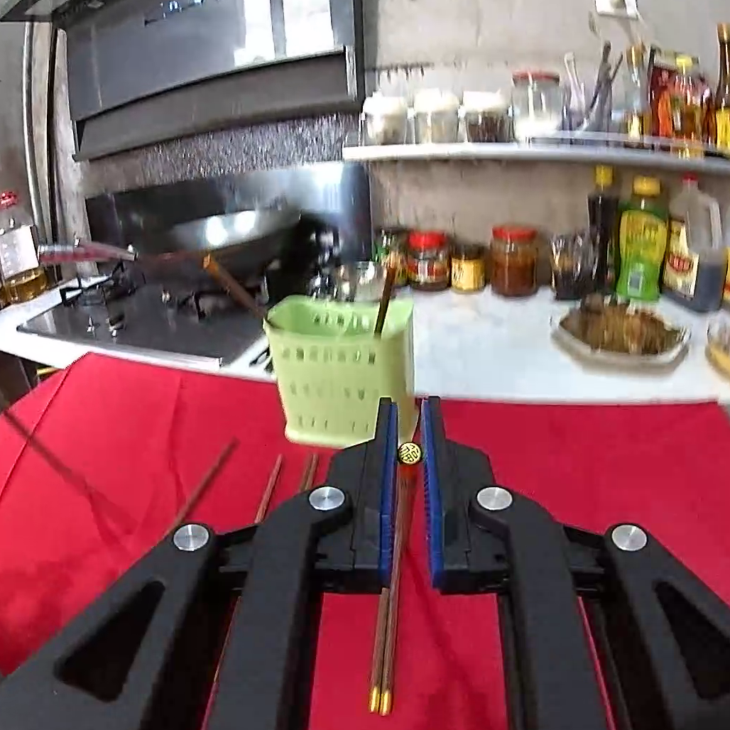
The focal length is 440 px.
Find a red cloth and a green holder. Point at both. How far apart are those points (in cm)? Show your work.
Red cloth: at (579, 471), depth ≈ 38.1 cm
Green holder: at (339, 379), depth ≈ 41.5 cm
Difference in the image plane ≈ 25.0 cm
Depth difference = 41.5 − 38.1 = 3.4 cm
Straight-line distance = √(difference in the image plane² + depth difference²) = √(25.0² + 3.4²) = 25.2 cm
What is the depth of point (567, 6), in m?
0.672
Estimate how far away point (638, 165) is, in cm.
73.6
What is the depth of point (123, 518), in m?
0.322
